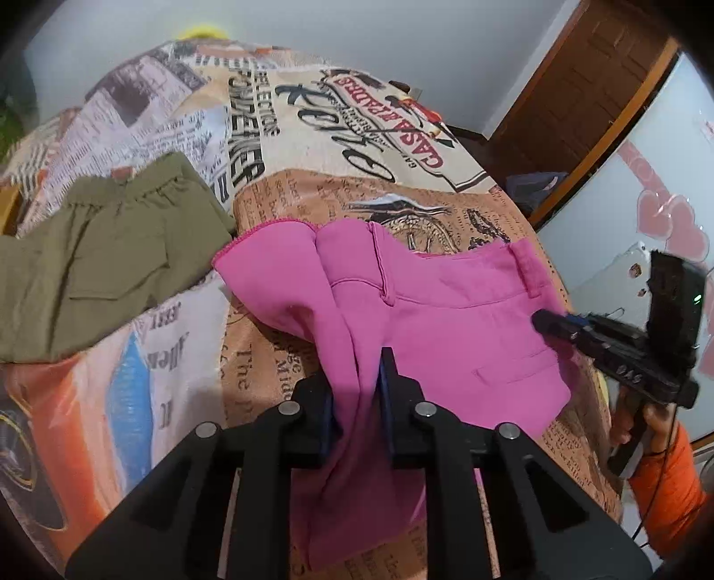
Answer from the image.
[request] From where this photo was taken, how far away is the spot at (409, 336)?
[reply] 139 mm
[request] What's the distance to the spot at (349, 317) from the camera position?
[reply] 117 mm
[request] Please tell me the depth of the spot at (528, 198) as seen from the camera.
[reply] 1419 mm
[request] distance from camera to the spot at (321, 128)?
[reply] 316 mm
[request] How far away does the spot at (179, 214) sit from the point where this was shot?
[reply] 225 mm
